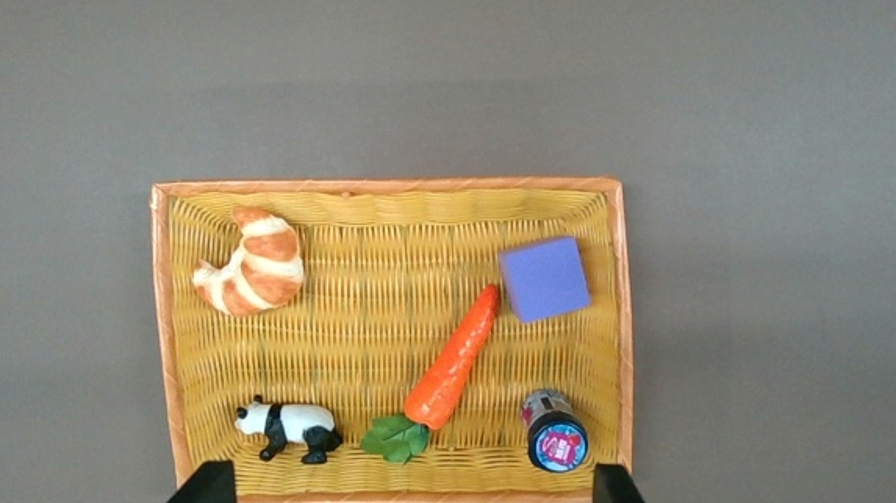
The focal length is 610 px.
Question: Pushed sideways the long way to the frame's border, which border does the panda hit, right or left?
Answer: Right

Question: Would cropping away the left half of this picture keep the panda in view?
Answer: No

